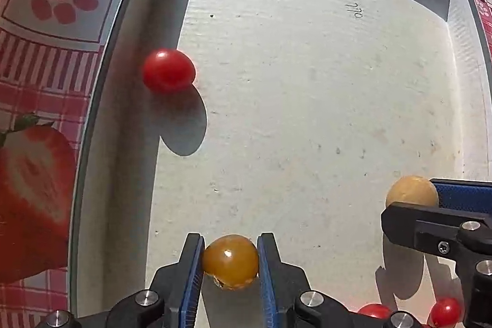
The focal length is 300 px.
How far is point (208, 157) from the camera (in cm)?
13.8
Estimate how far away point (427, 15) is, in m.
0.16
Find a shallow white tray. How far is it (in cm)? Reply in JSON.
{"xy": [474, 49], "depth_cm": 13.4}
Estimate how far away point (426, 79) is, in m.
0.15
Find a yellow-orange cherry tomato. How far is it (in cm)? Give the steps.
Position in the image: (230, 261)
Endpoints: (230, 234), (230, 290)
Apparent size = 290 - 234 = 56 px
Real size ~ 2.2 cm
Depth = focal length * real size / apparent size = 300 * 2.2 / 56 = 11.8 cm
